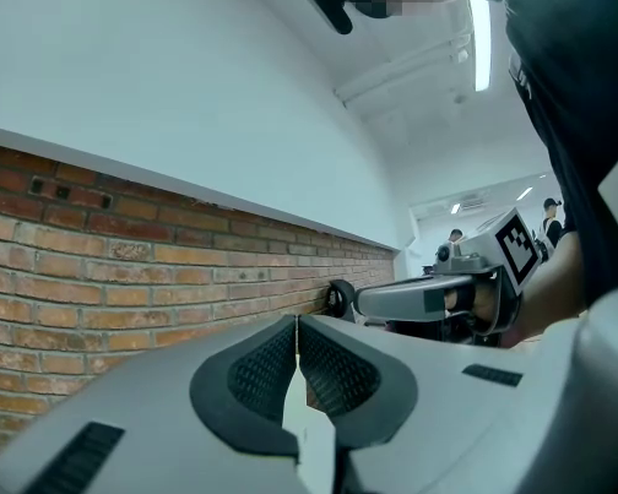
lens-to-spot at pixel 245,158 distance: 526 mm.
camera-to-spot at pixel 150,108 distance: 280 mm.
the spot at pixel 351,183 distance to camera: 1271 mm.
